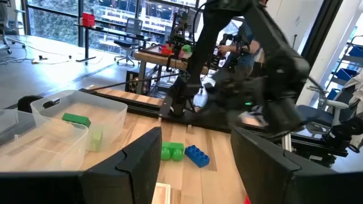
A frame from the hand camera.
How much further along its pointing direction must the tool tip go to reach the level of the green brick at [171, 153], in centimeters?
29.9 cm.
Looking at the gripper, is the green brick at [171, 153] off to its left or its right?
Left.
